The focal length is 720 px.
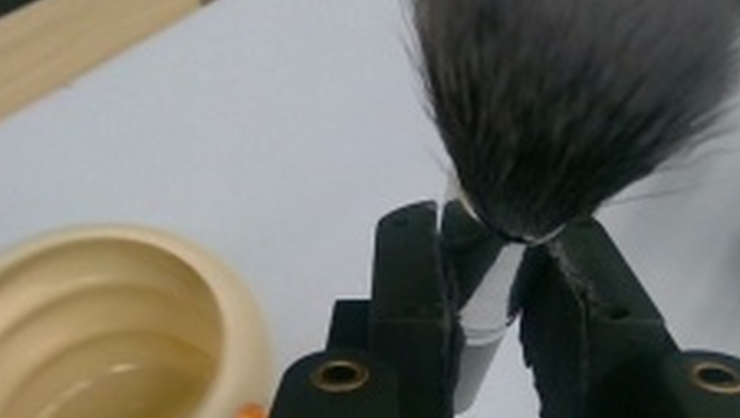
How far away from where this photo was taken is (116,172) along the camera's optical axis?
1.245ft

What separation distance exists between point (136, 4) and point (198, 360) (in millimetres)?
303

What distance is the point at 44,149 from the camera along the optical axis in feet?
1.256

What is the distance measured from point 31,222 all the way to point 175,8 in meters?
0.208

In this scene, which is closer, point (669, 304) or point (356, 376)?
point (356, 376)

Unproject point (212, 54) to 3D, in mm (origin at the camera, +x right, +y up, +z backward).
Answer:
(-96, 95, -446)

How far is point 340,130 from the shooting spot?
16.43 inches

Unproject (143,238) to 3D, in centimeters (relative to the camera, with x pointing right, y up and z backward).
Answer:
(-7.2, -1.0, -23.5)

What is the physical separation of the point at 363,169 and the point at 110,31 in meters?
0.205

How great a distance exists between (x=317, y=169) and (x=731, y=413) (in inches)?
13.49

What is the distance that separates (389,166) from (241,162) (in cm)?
8.1

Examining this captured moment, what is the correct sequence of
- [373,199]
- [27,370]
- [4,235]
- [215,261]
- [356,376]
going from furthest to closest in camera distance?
[373,199]
[4,235]
[27,370]
[215,261]
[356,376]

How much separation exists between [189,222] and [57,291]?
0.119 meters

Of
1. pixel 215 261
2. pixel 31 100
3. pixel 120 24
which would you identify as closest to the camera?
pixel 215 261

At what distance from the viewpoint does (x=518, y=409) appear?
1.049ft

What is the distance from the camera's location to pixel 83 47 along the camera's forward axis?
467 mm

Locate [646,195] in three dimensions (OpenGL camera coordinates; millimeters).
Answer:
(164, 8, -413)

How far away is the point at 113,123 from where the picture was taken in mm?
400

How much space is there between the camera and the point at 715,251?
0.393 m

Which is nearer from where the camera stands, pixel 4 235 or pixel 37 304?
pixel 37 304

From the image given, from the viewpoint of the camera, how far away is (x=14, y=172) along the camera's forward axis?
372mm

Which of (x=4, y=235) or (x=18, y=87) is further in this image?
(x=18, y=87)

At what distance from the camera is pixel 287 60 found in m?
0.450
